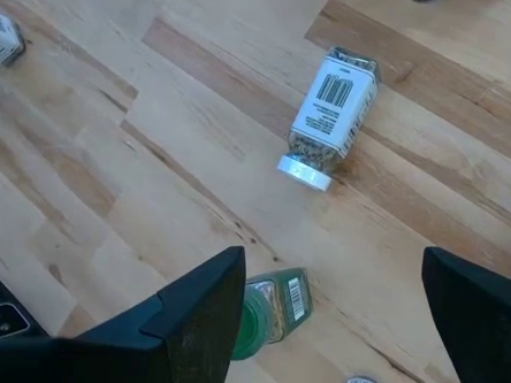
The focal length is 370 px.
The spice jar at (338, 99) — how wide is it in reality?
4.7 cm.

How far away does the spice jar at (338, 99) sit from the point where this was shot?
28.3 cm.

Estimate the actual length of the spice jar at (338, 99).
10.7 cm.

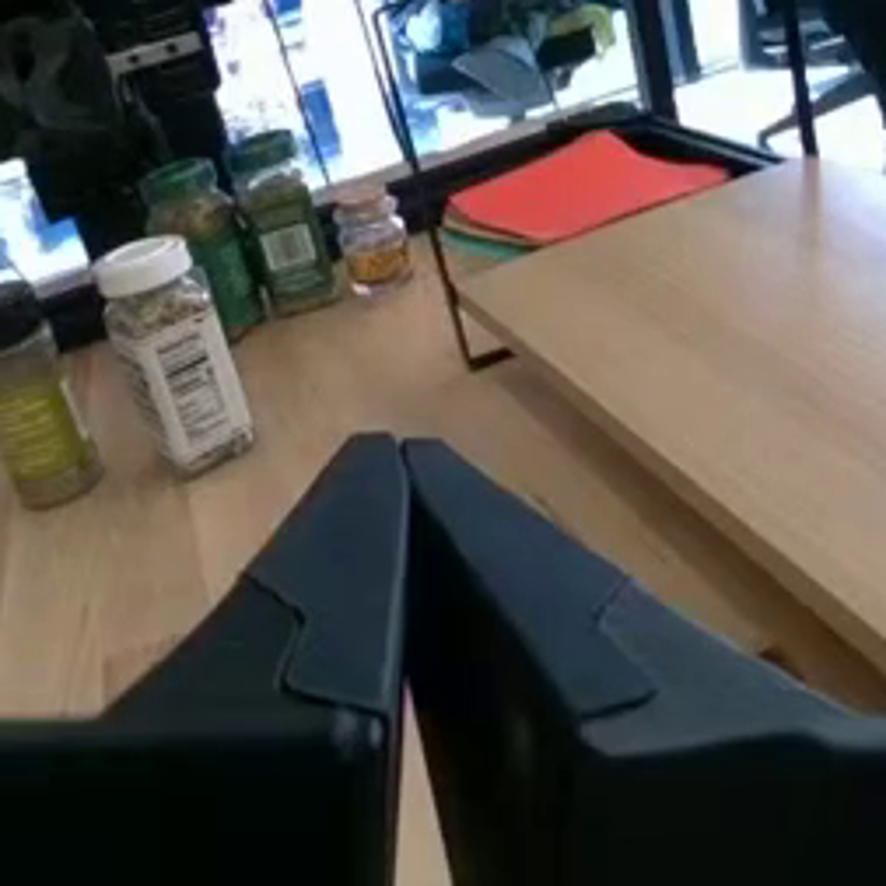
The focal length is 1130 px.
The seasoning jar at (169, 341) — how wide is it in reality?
4.7 cm.

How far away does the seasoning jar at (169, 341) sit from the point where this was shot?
51.8 cm.

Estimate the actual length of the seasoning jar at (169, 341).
11.1 cm.

